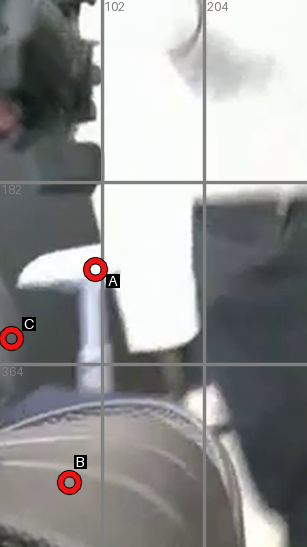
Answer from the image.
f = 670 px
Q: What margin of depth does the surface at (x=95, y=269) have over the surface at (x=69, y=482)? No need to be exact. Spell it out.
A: Forty-six inches.
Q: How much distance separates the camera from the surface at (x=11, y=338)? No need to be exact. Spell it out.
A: Fifty-three inches.
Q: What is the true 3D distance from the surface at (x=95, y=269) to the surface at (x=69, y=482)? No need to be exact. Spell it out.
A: Forty-six inches.
